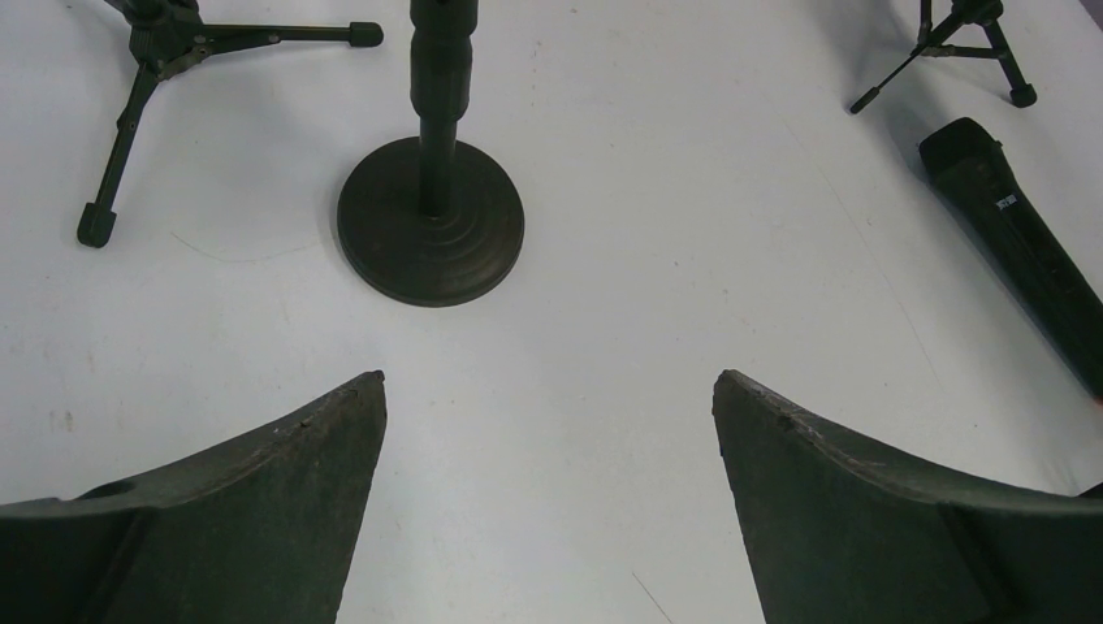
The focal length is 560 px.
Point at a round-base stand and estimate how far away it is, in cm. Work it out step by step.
Location: (435, 260)
Opposite edges: (338, 215), (522, 231)
Apparent size = √((522 - 338)² + (231 - 215)²) = 185 px
Real size ≈ 10.7 cm
Distance from the camera = focal length · real size / apparent size = 560 · 10.7 / 185 = 32.4 cm
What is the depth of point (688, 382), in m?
0.347
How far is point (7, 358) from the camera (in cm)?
27.0
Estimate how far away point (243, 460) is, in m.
0.087
